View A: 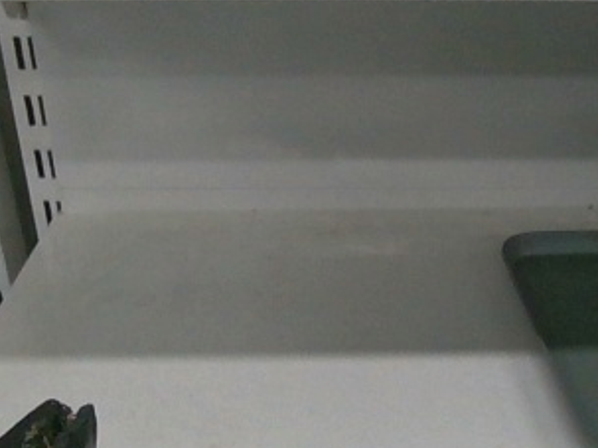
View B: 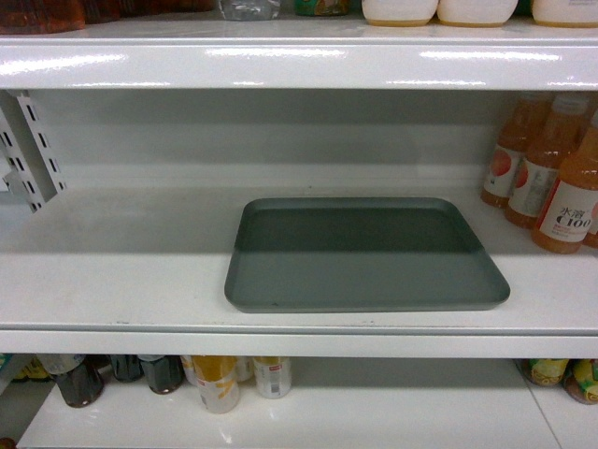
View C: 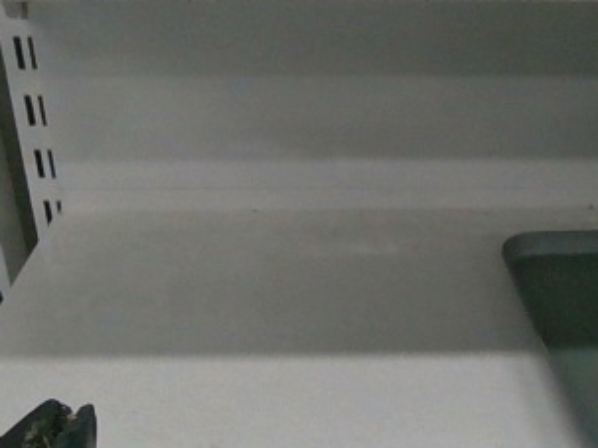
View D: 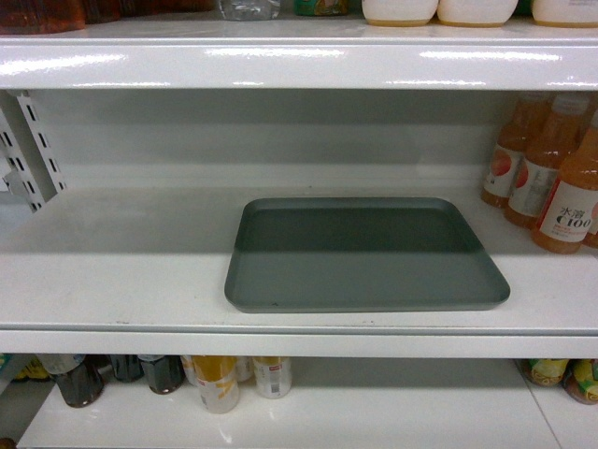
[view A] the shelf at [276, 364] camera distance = 20.0 in
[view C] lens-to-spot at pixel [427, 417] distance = 18.0 in
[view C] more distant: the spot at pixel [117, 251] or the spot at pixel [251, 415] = the spot at pixel [117, 251]
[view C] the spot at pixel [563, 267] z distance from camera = 23.7 in
